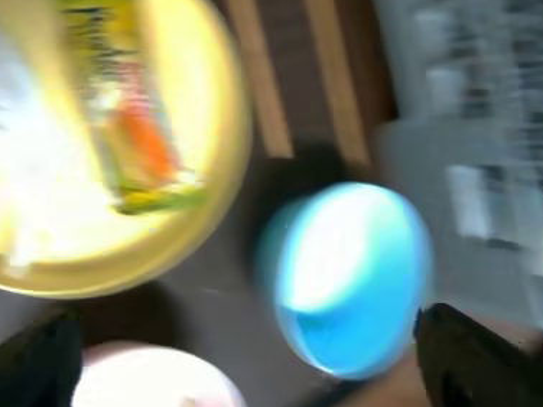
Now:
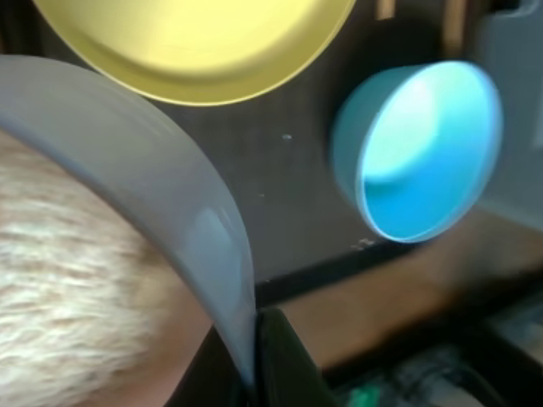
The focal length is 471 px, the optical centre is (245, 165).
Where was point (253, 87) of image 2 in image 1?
[158, 254]
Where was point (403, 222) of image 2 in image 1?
[350, 355]
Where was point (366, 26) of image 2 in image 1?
[265, 166]
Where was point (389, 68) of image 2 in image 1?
[299, 198]
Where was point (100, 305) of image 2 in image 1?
out of view
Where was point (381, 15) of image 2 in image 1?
[277, 153]
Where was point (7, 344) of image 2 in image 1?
out of view
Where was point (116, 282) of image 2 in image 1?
out of view
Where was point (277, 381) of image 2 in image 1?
on the gripper
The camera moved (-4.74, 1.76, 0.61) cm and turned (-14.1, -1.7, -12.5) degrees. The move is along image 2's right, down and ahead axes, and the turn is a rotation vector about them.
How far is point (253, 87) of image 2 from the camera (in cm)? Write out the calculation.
In image 1: (158, 254)
Lens distortion: small
Corrected for the turn = (158, 254) rotated by (14.1, 1.7, 12.5) degrees = (169, 119)
Shift in x = 169 - 253 = -84 px
Pixels from centre = 169 - 245 = -76 px
Depth = (focal length * move right - pixels from centre * move ahead) / shift = (471 * (-4.74) - (-76) * 0.61) / (-84) = (-2232.54 - (-46.36)) / (-84) = -2186.18 / (-84) = 26.0 cm
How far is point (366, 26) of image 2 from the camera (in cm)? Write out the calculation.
In image 1: (265, 166)
Lens distortion: small
Corrected for the turn = (265, 166) rotated by (14.1, 1.7, 12.5) degrees = (292, 55)
Shift in x = 292 - 366 = -74 px
Pixels from centre = 292 - 245 = 47 px
Depth = (focal length * move right - pixels from centre * move ahead) / shift = (471 * (-4.74) - 47 * 0.61) / (-74) = (-2232.54 - 28.67) / (-74) = -2261.21 / (-74) = 30.6 cm
